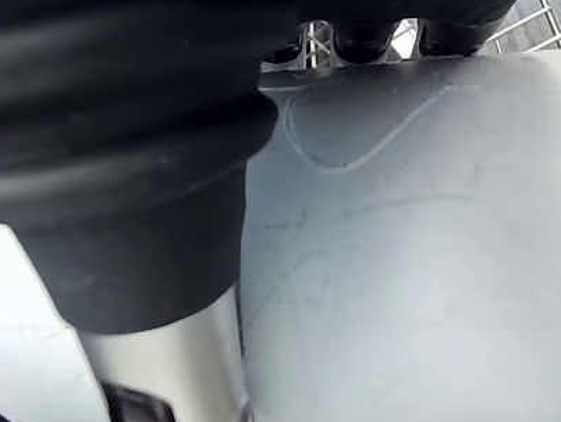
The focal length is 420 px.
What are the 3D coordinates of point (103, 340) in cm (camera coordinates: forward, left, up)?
(6.6, 2.8, -2.1)

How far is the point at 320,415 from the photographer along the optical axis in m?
0.086

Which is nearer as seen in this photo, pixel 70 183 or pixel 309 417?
pixel 70 183

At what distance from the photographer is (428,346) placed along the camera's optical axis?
8.3 centimetres

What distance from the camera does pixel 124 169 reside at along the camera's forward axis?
0.050m

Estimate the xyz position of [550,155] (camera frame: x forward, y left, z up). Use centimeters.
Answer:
(8.5, -5.3, 1.1)

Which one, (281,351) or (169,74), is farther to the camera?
(281,351)

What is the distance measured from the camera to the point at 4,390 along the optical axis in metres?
0.090

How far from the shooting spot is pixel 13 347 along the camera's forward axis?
8.9 cm

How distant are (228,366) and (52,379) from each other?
0.043 meters

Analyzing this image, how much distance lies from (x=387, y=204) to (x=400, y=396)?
0.038 metres

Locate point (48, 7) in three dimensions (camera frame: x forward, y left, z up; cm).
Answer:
(4.3, 2.4, 2.1)

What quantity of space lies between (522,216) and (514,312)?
0.72 inches

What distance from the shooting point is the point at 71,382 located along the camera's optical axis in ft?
0.293

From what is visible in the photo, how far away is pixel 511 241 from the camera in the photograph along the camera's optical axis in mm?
82

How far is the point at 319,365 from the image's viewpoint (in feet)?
0.279

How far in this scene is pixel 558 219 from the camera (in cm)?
8.2

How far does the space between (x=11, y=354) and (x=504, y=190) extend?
0.108 meters

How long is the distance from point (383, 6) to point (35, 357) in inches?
3.91

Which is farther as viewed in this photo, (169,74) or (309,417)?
(309,417)
